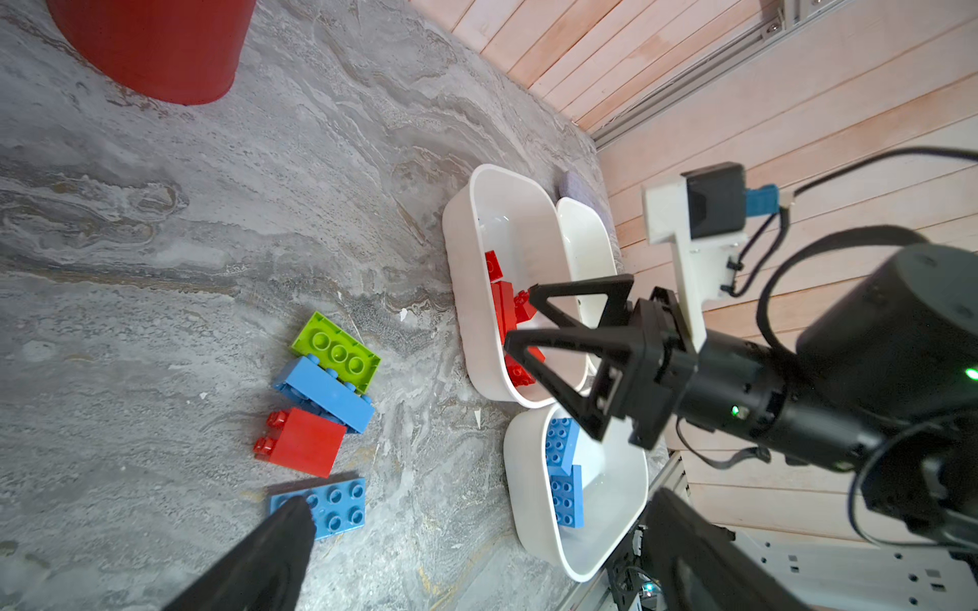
Q1. gripper to the blue lego located at x=337, y=501: go left or go right?
A1. Left

Q2. Am I, at my fingertips, closer than 12cm to the lime green oblong brick? True or false?
A2. False

Q3. Along the gripper's pointing direction, would the blue lego located at x=337, y=501 lie beyond a 23cm advance? True or false?
A3. False

